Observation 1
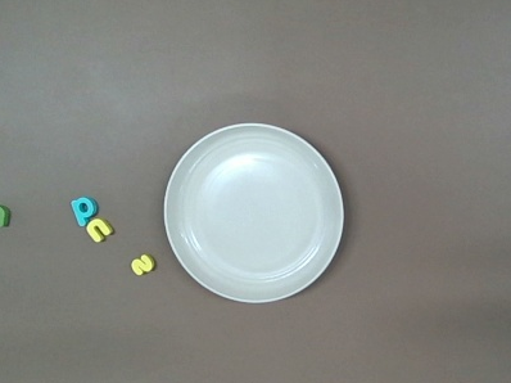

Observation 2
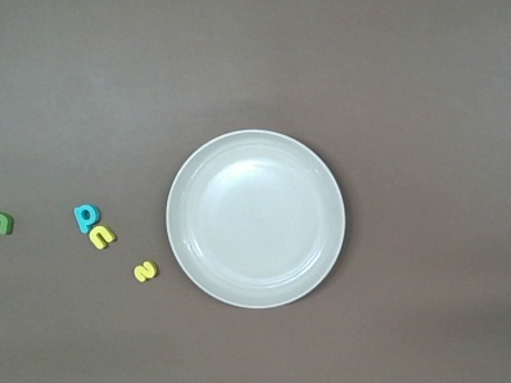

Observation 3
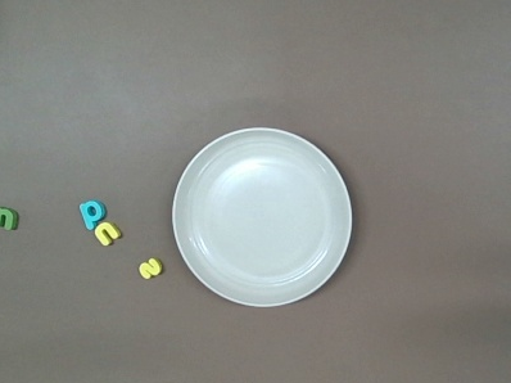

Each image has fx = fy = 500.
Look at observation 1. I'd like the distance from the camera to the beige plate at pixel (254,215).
It's about 56.7 centimeters away.
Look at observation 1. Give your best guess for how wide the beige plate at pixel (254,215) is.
Probably around 20.1 centimeters.
